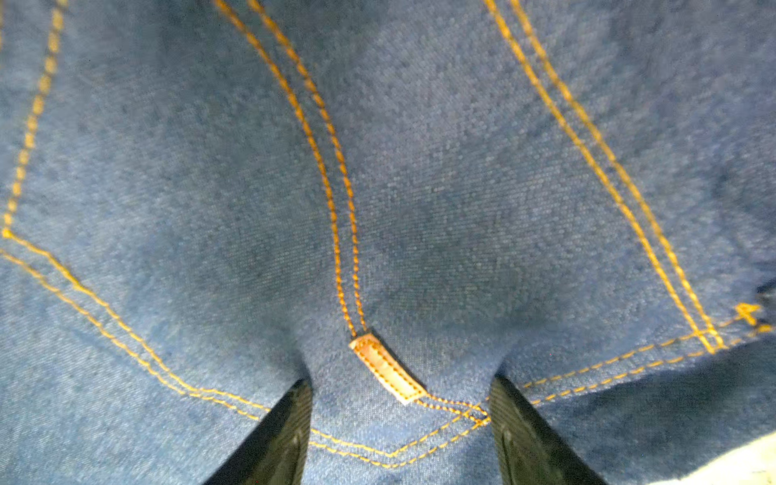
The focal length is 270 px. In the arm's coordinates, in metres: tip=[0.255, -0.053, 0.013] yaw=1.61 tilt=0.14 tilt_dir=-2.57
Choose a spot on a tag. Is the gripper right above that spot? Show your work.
Tag: at (386, 370)
Where the gripper would land: (394, 395)
Error right in the image ≈ -0.004 m
Error up in the image ≈ 0.010 m
Image right, in the arm's axes = (cos(yaw), sin(yaw)) = (cos(1.61), sin(1.61)) = (-0.039, 0.999)
Image up, in the arm's axes = (-sin(yaw), cos(yaw)) = (-0.999, -0.039)
Move = error right · image right + error up · image up = -0.004 · (-0.039, 0.999) + 0.010 · (-0.999, -0.039) = (-0.010, -0.004) m
New position = tip + move = (0.255, -0.053) + (-0.010, -0.004) = (0.245, -0.057) m
Distance to move = √((-0.010)² + (-0.004)²) = 0.011 m
Lined up (within 0.02 m)? 0.011 < 0.02, so yes
